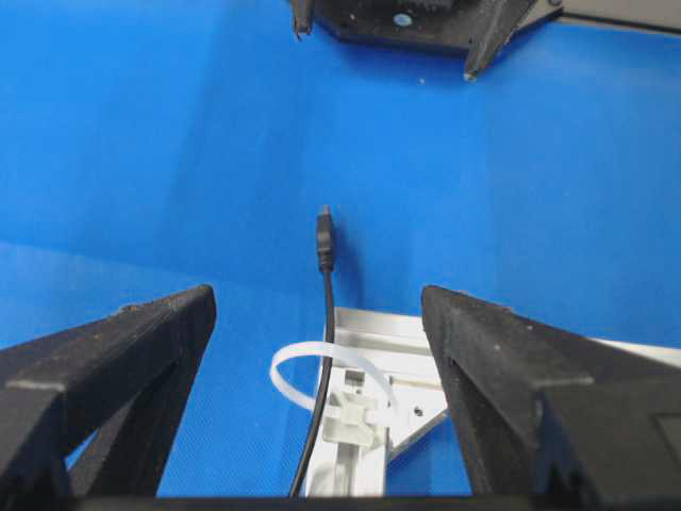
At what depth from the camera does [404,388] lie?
0.889 feet

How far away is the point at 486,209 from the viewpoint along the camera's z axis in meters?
0.352

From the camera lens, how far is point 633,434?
0.073 m

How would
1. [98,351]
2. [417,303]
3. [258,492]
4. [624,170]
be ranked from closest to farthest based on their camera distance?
[98,351], [258,492], [417,303], [624,170]

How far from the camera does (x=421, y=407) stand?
268 millimetres

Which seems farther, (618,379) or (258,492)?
(258,492)

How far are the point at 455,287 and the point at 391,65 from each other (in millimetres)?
157

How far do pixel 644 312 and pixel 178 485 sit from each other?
0.728 ft

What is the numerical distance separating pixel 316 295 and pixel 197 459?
90mm

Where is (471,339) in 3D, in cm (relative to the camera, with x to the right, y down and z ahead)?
(2.3, 1.2, 11.6)

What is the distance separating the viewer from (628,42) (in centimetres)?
43.6

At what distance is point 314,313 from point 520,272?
0.102 metres

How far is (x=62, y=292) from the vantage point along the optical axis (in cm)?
31.2

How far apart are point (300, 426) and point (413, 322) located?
0.063 meters

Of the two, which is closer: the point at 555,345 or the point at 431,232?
the point at 555,345

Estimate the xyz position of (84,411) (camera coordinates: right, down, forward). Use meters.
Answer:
(-0.032, 0.019, 0.089)

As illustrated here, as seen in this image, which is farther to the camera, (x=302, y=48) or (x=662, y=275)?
(x=302, y=48)

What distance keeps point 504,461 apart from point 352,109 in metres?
0.295

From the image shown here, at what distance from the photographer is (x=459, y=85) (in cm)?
40.3

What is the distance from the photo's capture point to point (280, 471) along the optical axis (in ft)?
0.893

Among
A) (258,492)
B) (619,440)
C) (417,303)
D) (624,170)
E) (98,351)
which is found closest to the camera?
(619,440)

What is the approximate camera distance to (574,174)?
370 millimetres

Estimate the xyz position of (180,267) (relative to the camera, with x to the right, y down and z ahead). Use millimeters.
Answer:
(-73, 1, 323)
